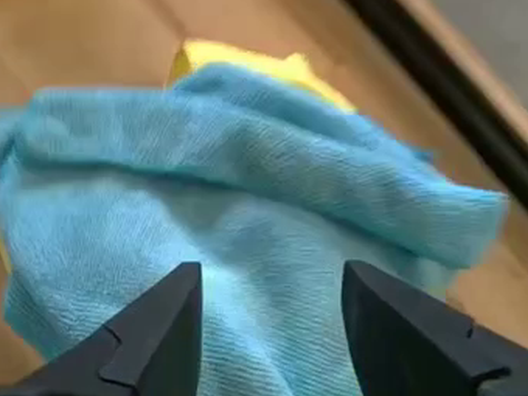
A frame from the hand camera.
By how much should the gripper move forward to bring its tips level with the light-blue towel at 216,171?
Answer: Approx. 11.0 centimeters.
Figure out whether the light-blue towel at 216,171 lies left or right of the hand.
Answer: Left.
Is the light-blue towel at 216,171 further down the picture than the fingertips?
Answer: No.
